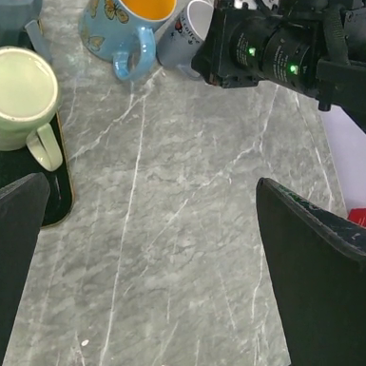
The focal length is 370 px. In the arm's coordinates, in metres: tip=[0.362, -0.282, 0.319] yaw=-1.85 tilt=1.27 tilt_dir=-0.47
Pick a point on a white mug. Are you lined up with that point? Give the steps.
White mug: at (181, 33)
Going straight down, the gripper lands at: (9, 234)
Offset right in the picture ≈ 0.154 m
Offset up in the picture ≈ 0.250 m
Picture right, in the arm's axes = (cos(yaw), sin(yaw)) = (cos(-1.85), sin(-1.85)) = (-0.276, -0.961)
Picture up, in the arm's axes = (-sin(yaw), cos(yaw)) = (0.961, -0.276)
Move = offset right * picture right + offset up * picture up = 0.154 * (-0.276, -0.961) + 0.250 * (0.961, -0.276) = (0.198, -0.217) m
New position = tip + move = (0.362, -0.282) + (0.198, -0.217) = (0.560, -0.499) m
Distance to move = sqrt(0.198^2 + (-0.217)^2) = 0.294 m
Lined up (within 0.02 m)? 0.294 >= 0.02, so no
